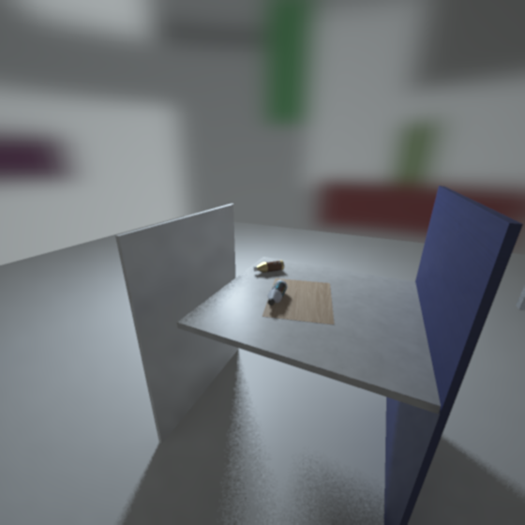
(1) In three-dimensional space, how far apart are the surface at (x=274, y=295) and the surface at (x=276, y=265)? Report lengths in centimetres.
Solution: 36
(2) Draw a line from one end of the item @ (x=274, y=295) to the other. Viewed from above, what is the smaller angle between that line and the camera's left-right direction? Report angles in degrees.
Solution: 70
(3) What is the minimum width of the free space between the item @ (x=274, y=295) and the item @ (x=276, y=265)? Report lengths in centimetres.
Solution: 20
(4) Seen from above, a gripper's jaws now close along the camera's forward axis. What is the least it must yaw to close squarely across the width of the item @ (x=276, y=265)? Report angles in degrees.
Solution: 21
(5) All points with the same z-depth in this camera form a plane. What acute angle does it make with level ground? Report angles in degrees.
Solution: 68
